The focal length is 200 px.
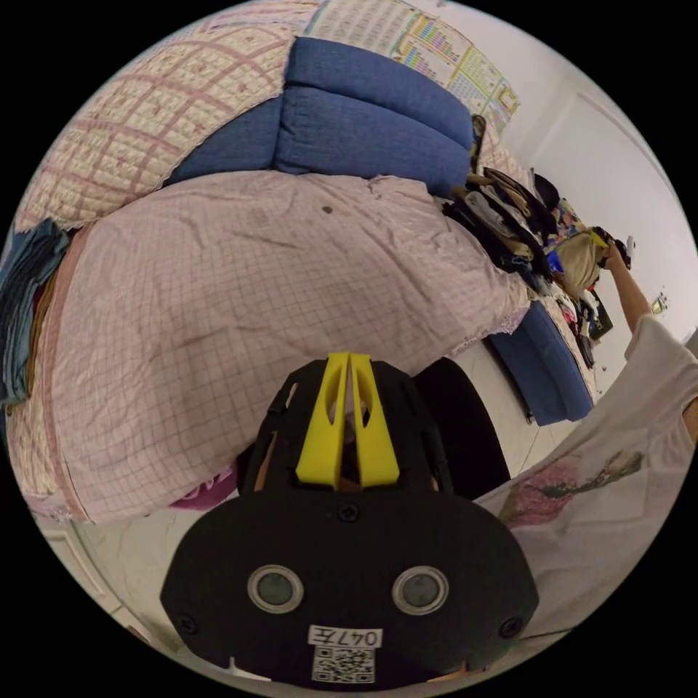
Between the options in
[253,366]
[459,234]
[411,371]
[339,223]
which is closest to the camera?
[253,366]

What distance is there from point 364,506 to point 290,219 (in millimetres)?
548

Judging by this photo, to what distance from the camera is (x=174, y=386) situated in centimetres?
20.7

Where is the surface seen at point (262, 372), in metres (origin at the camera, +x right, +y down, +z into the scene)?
(-0.122, 0.026, 0.260)

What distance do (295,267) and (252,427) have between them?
0.288m

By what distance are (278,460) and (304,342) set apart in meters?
0.243

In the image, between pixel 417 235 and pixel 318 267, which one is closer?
pixel 318 267

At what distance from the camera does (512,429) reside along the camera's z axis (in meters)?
1.227

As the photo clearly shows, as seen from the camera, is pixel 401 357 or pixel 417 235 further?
pixel 417 235

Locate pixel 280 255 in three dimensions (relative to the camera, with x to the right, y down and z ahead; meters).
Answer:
(-0.143, -0.192, 0.360)

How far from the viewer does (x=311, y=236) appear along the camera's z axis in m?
0.415

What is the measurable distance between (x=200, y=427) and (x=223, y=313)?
0.557 ft

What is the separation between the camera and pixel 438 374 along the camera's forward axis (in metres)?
0.340

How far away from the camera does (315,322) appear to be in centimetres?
31.8

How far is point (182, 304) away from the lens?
0.254 m

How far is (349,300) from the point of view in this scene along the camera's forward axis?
36.0 cm

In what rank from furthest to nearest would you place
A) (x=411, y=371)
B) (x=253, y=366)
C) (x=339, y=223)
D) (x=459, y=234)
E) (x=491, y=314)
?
(x=459, y=234) → (x=491, y=314) → (x=339, y=223) → (x=411, y=371) → (x=253, y=366)

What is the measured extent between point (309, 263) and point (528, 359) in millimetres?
1565

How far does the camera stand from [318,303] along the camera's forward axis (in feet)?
1.102

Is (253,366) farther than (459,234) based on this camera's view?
No

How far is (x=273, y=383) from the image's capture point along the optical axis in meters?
0.259

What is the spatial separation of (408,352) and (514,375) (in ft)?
5.055

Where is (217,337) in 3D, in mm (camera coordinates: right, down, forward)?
(-194, -24, 255)
